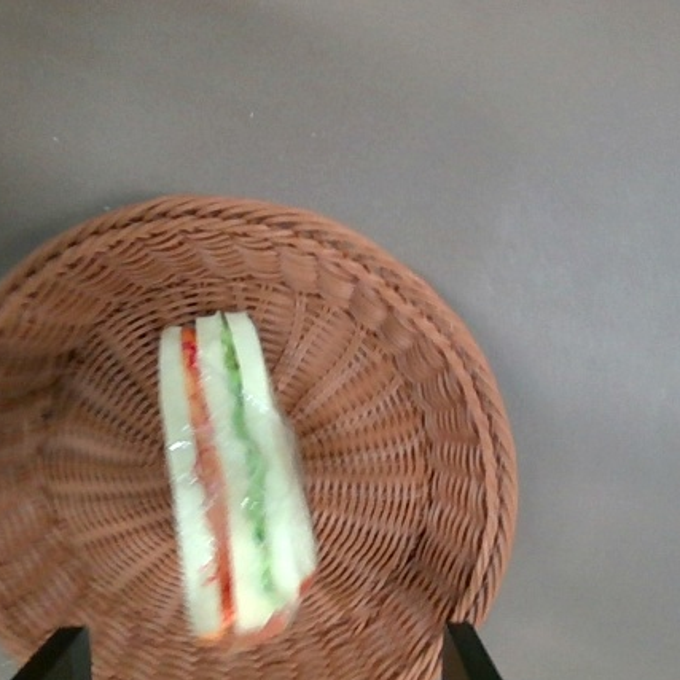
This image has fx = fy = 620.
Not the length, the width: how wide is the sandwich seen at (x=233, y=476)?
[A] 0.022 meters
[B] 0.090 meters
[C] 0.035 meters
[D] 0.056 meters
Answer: [D]
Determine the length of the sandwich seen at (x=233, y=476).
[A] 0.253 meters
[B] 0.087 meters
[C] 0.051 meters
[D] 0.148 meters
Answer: [D]
